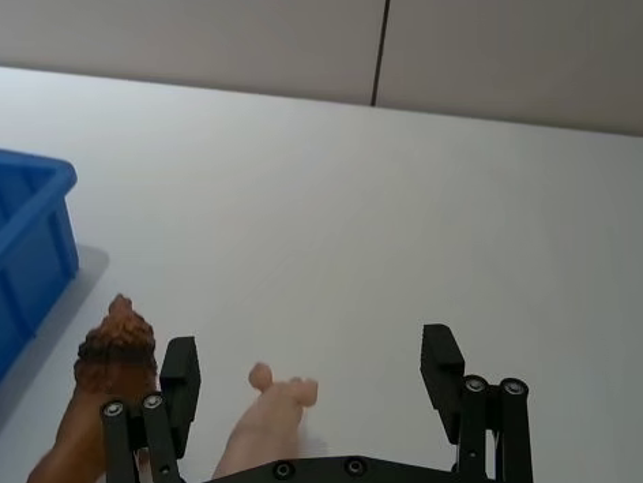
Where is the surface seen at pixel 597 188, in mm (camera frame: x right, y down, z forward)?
(228, -44, 452)

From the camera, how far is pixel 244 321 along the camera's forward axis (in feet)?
1.036

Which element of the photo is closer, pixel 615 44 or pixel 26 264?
pixel 26 264

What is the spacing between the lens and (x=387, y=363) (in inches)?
11.87

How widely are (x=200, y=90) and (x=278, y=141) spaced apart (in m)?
0.119

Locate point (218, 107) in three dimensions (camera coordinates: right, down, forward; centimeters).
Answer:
(-9.9, -12.9, 50.4)

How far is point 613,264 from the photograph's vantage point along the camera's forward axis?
381mm

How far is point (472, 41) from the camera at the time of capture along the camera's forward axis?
0.492 metres

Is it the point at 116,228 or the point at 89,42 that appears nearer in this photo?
the point at 116,228

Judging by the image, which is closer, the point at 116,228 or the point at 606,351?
the point at 606,351

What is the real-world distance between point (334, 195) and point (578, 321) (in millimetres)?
187

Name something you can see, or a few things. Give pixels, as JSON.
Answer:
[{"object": "pink doll", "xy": [266, 419]}, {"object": "reddish-brown doll", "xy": [100, 392]}]

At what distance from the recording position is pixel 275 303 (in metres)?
0.328

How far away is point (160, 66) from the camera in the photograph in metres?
0.533

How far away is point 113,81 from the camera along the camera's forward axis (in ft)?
1.727

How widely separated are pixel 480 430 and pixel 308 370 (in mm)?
156

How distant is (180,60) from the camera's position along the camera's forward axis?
0.527 metres

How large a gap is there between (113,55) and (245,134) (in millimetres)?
183
